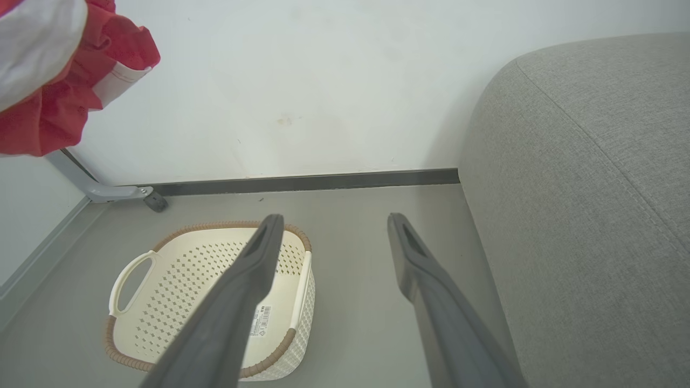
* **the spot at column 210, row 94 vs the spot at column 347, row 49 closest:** The spot at column 347, row 49
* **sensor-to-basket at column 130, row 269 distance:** 425 millimetres
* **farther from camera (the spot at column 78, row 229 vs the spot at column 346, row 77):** The spot at column 78, row 229
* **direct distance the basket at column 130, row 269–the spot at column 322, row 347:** 348 millimetres
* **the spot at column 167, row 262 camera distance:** 487 millimetres
